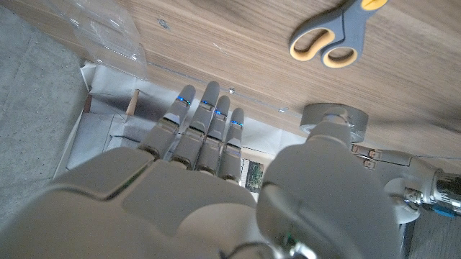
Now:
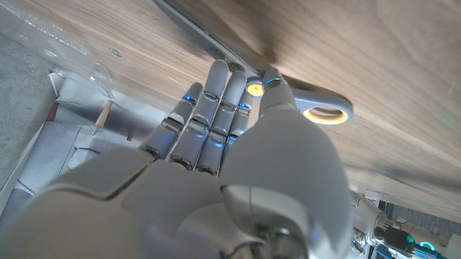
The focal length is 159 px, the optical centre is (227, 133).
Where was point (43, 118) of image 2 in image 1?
[79, 111]
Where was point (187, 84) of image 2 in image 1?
[233, 48]
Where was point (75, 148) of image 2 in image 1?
[111, 136]
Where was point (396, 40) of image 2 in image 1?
out of view
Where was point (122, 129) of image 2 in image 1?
[151, 115]
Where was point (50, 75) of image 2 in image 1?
[81, 70]
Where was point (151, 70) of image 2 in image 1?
[196, 38]
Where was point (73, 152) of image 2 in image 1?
[110, 140]
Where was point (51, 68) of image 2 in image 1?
[81, 62]
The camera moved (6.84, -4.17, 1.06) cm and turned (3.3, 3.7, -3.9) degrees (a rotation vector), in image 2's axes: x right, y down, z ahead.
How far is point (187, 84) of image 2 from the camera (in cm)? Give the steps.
In image 1: (233, 48)
Lens distortion: small, but non-square pixels can throw off triangulation
Depth by eye ≈ 27.4 cm
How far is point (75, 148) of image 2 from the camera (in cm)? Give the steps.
In image 1: (111, 136)
Lens distortion: small
Corrected for the turn = (111, 136) rotated by (-3.3, -3.7, 3.9) degrees = (94, 137)
Disparity in x = 94 − 75 = 19 px
Pixels from centre = 94 − 227 = -133 px
Depth = (focal length × move right − pixels from centre × move ahead) / disparity = (159 × 6.84 − (-133) × 1.06) / 19 = (1087.56 − (-140.98)) / 19 = 1228.54 / 19 = 64.7 cm
